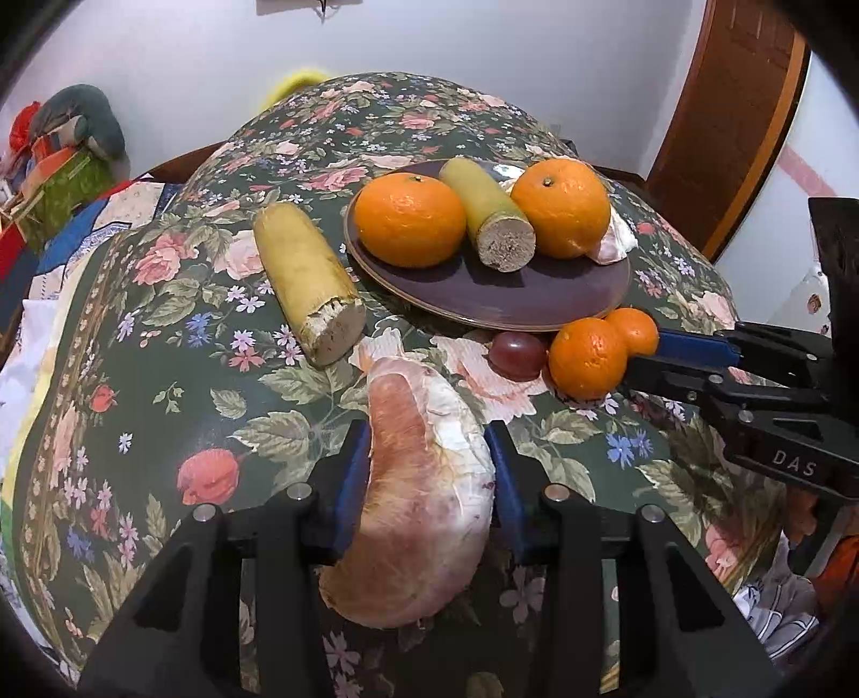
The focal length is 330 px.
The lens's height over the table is 119 millimetres.
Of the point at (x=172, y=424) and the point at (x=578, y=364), the point at (x=578, y=364) is higher.
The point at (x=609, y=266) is 22 millimetres above the table.
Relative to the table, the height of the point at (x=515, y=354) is 16 millimetres.
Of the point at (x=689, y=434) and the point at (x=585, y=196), the point at (x=689, y=434) is lower.
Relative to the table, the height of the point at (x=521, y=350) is 17 millimetres.
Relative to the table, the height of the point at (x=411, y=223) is 37 millimetres.
